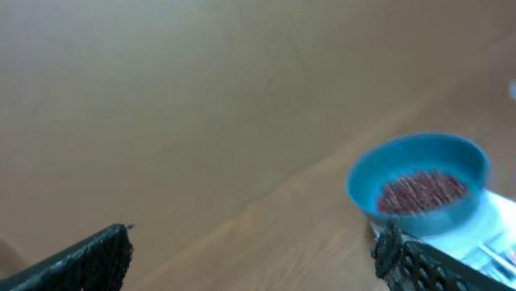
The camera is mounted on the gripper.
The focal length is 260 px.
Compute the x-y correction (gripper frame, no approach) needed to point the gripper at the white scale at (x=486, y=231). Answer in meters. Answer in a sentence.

In gripper coordinates, pointing the fingers straight at the white scale at (x=486, y=231) calls for a shift of 0.274 meters right and 0.157 meters down.

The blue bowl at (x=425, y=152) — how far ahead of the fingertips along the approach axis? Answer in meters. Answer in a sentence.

The remaining forward travel before the fingers are even with the blue bowl is 0.285 meters.

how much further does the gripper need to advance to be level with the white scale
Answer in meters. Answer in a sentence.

The remaining forward travel before the fingers are even with the white scale is 0.165 meters.

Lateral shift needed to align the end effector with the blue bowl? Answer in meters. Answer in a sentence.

The lateral shift required before the jaws line up with the blue bowl is 0.256 meters right.

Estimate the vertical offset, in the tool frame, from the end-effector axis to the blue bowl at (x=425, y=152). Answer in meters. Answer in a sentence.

For the arm to point straight at the blue bowl at (x=425, y=152), its up/down shift in the gripper frame is 0.112 meters down.

